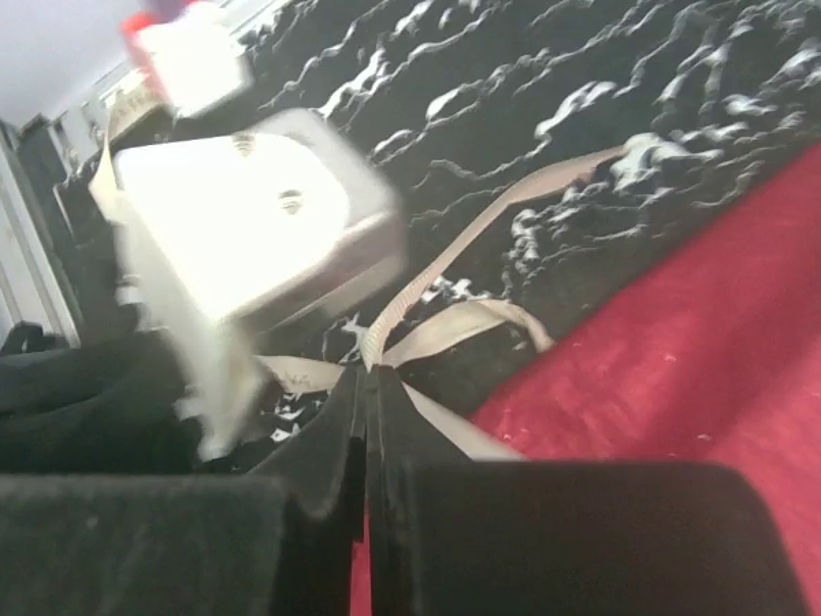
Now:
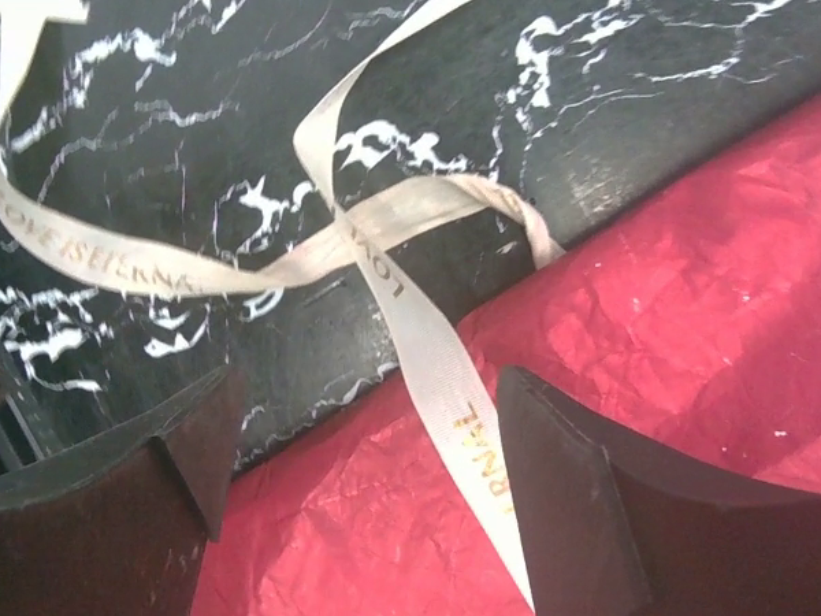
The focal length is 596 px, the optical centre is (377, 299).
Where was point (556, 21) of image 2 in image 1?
[535, 210]
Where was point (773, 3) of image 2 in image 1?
[657, 194]
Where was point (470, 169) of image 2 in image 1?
[490, 297]
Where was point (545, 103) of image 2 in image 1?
[534, 256]
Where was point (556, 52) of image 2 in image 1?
[537, 227]
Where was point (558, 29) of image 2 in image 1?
[537, 214]
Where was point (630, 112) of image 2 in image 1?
[585, 258]
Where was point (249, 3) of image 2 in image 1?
hidden
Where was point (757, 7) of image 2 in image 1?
[648, 196]
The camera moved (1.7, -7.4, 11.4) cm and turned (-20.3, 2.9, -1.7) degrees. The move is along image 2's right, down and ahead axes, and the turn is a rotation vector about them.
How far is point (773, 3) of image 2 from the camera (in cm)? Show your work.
Match in image 1: (657, 194)
Lens distortion: small
With the camera's turn undone = (657, 194) rotated by (20.3, -2.9, 1.7) degrees = (662, -34)
Parallax in x = 662 - 773 = -111 px
Pixels from centre = 662 - 377 = 285 px
Depth = (focal length · move right - pixels from centre · move ahead) / parallax = (596 · 1.7 - 285 · 11.4) / (-111) = (1013.2 - 3249) / (-111) = -2235.8 / (-111) = 20.1 cm
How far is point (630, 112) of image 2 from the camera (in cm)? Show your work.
Match in image 1: (585, 258)
Lens distortion: small
With the camera's turn undone = (585, 258) rotated by (20.3, -2.9, 1.7) degrees = (573, 40)
Parallax in y = 40 - 112 = -72 px
Pixels from centre = 40 - 299 = -259 px
Depth = (focal length · move down - pixels from centre · move ahead) / parallax = (596 · (-7.4) - (-259) · 11.4) / (-72) = (-4410.4 - (-2952.6)) / (-72) = -1457.8 / (-72) = 20.2 cm
